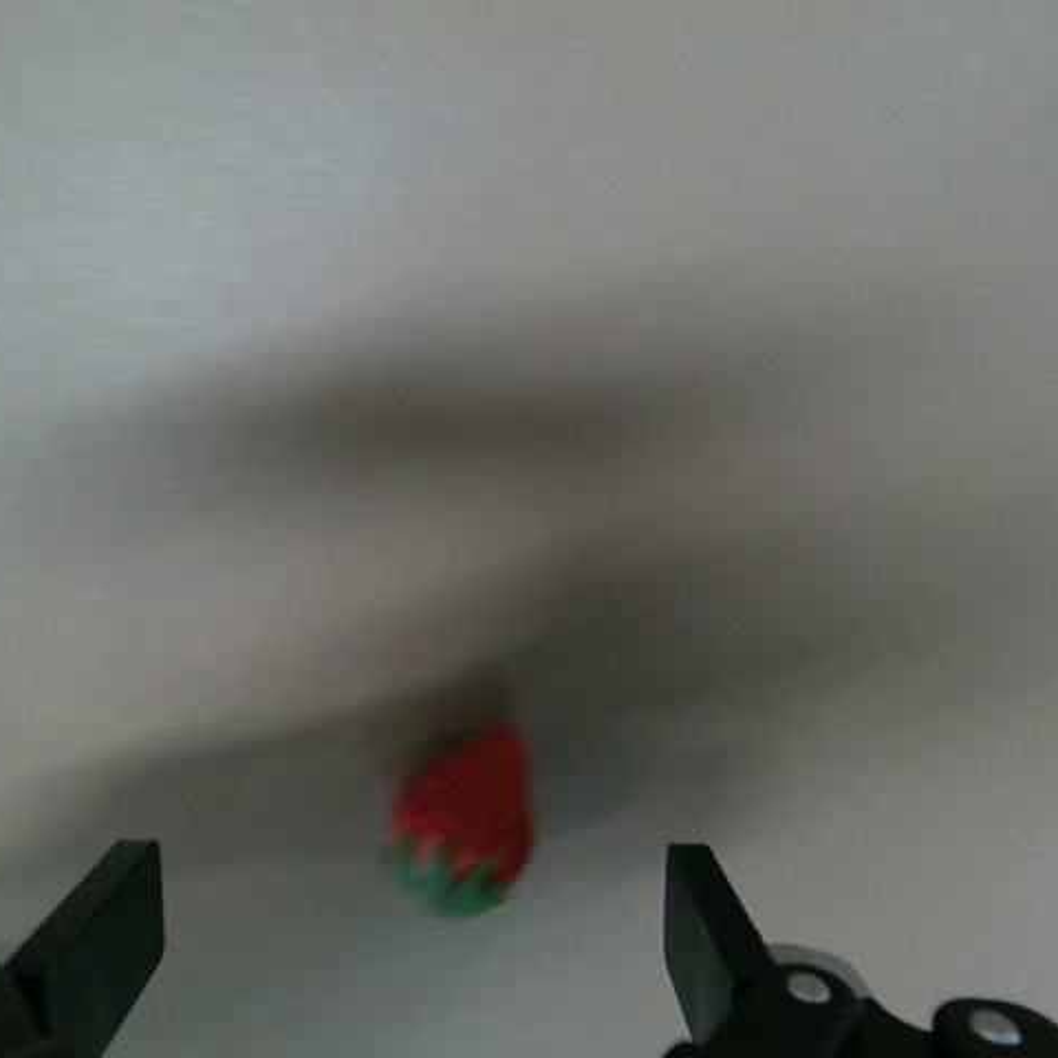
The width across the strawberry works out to 1 in.
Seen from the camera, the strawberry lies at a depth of 7 in.
